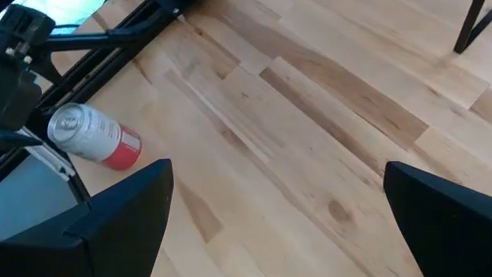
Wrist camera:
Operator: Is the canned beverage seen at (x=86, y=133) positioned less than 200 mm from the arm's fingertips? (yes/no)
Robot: no
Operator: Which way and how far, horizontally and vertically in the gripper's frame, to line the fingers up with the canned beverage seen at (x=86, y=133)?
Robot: 224 mm left, 105 mm down
